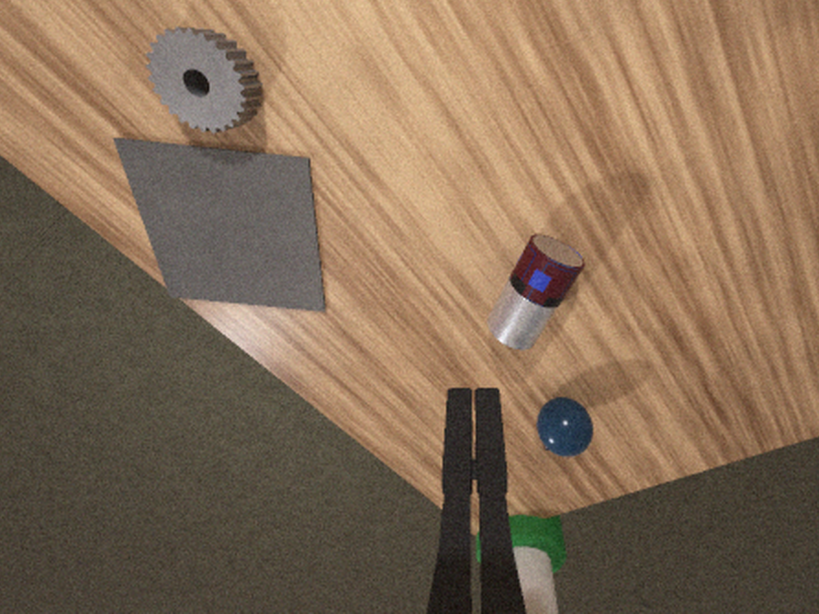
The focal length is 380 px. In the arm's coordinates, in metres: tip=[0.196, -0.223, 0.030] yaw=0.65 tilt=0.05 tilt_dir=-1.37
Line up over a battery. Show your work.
Battery: at (535, 291)
Where the gripper would land: (475, 265)
Gap right in the picture ≈ 0.033 m
Gap up in the picture ≈ 0.002 m
Picture right, in the arm's axes = (cos(yaw), sin(yaw)) = (cos(0.65), sin(0.65)) = (0.796, 0.605)
Picture up, in the arm's axes = (-sin(yaw), cos(yaw)) = (-0.605, 0.796)
Move = gap right × picture right + gap up × picture up = 0.033 × (0.796, 0.605) + 0.002 × (-0.605, 0.796) = (0.025, 0.022) m
Goal = tip + move = (0.196, -0.223) + (0.025, 0.022) = (0.221, -0.201) m
Distance to move = √(0.025² + 0.022²) = 0.033 m
Already lined up (within 0.02 m)? 0.033 ≥ 0.02, so no
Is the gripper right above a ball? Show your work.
Ball: at (564, 427)
Where the gripper would land: (475, 265)
Gap right in the picture ≈ 0.060 m
Gap up in the picture ≈ -0.109 m
Picture right, in the arm's axes = (cos(yaw), sin(yaw)) = (cos(0.65), sin(0.65)) = (0.796, 0.605)
Picture up, in the arm's axes = (-sin(yaw), cos(yaw)) = (-0.605, 0.796)
Move = gap right × picture right + gap up × picture up = 0.060 × (0.796, 0.605) + (-0.109) × (-0.605, 0.796) = (0.114, -0.050) m
Goal = tip + move = (0.196, -0.223) + (0.114, -0.050) = (0.310, -0.273) m
Distance to move = √(0.114² + (-0.050)²) = 0.124 m
Lined up (within 0.02 m)? 0.124 ≥ 0.02, so no
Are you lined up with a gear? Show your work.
Gear: at (191, 87)
Where the gripper would land: (475, 265)
Gap right in the picture ≈ -0.130 m
Gap up in the picture ≈ 0.104 m
Picture right, in the arm's axes = (cos(yaw), sin(yaw)) = (cos(0.65), sin(0.65)) = (0.796, 0.605)
Picture up, in the arm's axes = (-sin(yaw), cos(yaw)) = (-0.605, 0.796)
Move = gap right × picture right + gap up × picture up = -0.130 × (0.796, 0.605) + 0.104 × (-0.605, 0.796) = (-0.166, 0.004) m
Goal = tip + move = (0.196, -0.223) + (-0.166, 0.004) = (0.030, -0.219) m
Distance to move = √((-0.166)² + 0.004²) = 0.166 m
Lined up (within 0.02 m)? 0.166 ≥ 0.02, so no
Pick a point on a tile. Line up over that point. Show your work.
Tile: at (228, 223)
Where the gripper would land: (475, 265)
Gap right in the picture ≈ -0.143 m
Gap up in the picture ≈ 0.031 m
Picture right, in the arm's axes = (cos(yaw), sin(yaw)) = (cos(0.65), sin(0.65)) = (0.796, 0.605)
Picture up, in the arm's axes = (-sin(yaw), cos(yaw)) = (-0.605, 0.796)
Move = gap right × picture right + gap up × picture up = -0.143 × (0.796, 0.605) + 0.031 × (-0.605, 0.796) = (-0.133, -0.062) m
Goal = tip + move = (0.196, -0.223) + (-0.133, -0.062) = (0.063, -0.285) m
Distance to move = √((-0.133)² + (-0.062)²) = 0.147 m
Already lined up (within 0.02 m)? 0.147 ≥ 0.02, so no
